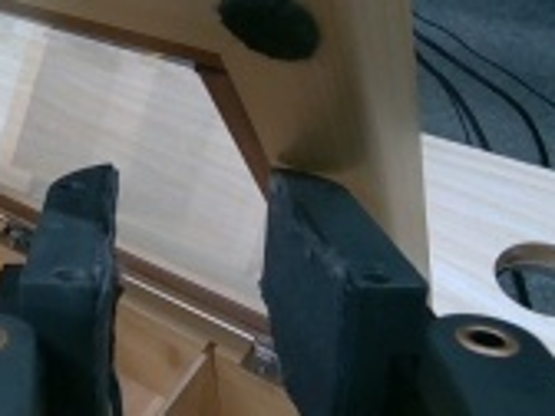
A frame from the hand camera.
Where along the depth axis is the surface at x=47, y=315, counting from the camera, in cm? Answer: 7.1 cm
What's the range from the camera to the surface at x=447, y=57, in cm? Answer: 157.6 cm
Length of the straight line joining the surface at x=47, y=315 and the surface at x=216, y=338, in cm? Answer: 21.7 cm
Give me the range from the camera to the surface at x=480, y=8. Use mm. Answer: 1705 mm
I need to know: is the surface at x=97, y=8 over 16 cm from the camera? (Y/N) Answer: N
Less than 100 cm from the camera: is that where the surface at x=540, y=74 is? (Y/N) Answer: N
